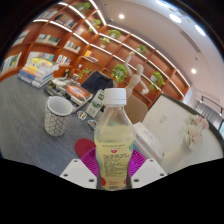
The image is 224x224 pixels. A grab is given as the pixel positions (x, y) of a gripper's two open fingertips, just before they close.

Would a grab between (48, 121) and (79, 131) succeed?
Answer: No

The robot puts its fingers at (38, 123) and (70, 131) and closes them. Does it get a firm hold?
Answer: No

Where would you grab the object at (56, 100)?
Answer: [[44, 107], [71, 116]]

